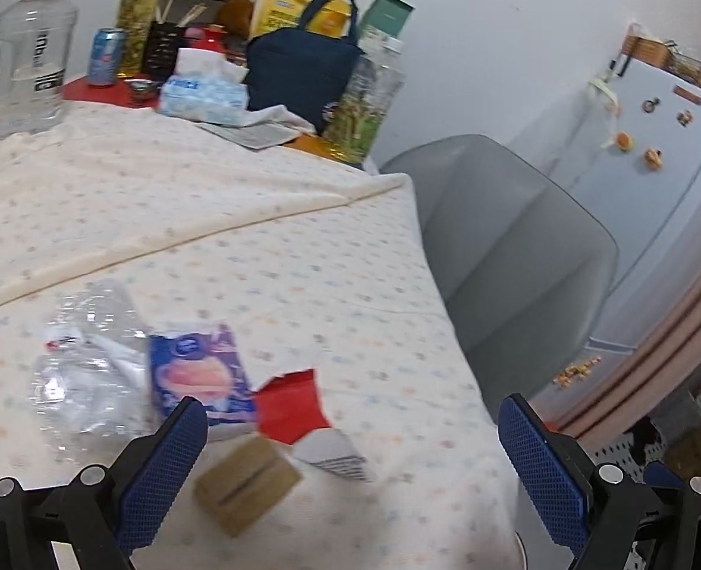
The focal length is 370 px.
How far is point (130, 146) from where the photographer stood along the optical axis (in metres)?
0.341

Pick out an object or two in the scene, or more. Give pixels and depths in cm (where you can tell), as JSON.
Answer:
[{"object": "dotted tablecloth", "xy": [291, 285], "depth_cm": 31.0}, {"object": "blue-purple packet", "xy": [198, 371], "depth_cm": 18.8}, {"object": "crumpled clear plastic wrapper", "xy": [80, 367]}, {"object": "red torn carton", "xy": [291, 407], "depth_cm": 21.5}, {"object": "small brown cardboard box", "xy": [247, 487], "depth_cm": 14.5}, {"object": "water jug", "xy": [30, 55]}]

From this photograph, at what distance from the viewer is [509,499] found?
0.236m

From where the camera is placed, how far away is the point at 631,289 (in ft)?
2.627

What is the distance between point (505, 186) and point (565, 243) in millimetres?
159

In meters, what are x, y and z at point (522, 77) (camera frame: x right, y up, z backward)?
(0.538, 0.658, -0.923)

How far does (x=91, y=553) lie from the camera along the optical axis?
0.038 m

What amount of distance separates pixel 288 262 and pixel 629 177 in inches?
41.82

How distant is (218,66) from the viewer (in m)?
0.478

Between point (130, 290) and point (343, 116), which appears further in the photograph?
point (343, 116)

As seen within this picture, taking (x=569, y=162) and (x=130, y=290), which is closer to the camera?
(x=130, y=290)

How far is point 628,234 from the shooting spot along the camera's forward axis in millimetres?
825

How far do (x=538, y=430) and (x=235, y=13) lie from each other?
3.178 ft

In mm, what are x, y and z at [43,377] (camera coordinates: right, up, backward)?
(-174, -50, -147)

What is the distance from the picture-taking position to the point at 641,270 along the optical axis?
0.777 metres

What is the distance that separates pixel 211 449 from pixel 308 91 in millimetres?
607

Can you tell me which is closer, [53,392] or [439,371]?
[53,392]

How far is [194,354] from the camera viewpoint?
0.642 ft
